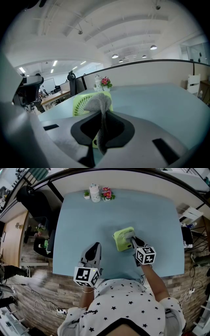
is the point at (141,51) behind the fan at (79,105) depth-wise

Yep.

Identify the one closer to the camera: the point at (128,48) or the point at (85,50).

Should be the point at (85,50).

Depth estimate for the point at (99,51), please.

Roughly 4.16 m.

